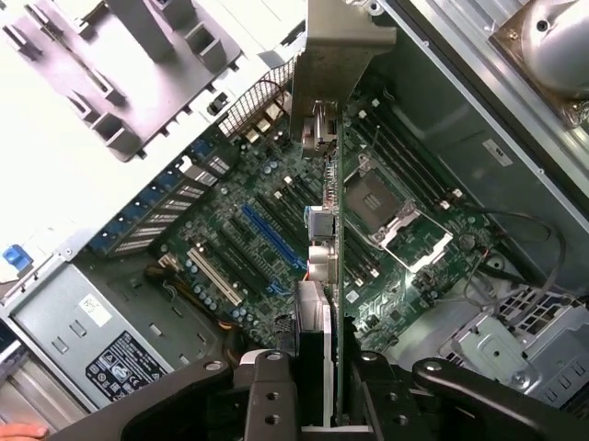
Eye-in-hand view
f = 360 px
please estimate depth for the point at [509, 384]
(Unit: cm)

It's 36.0 cm away.

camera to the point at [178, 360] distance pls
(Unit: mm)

The camera is 309 mm from the point at [178, 360].

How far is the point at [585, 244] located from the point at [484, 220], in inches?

5.1 in or so.

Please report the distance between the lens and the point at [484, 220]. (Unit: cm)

The point at [484, 220] sits about 43.9 cm away.

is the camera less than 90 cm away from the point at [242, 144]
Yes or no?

yes

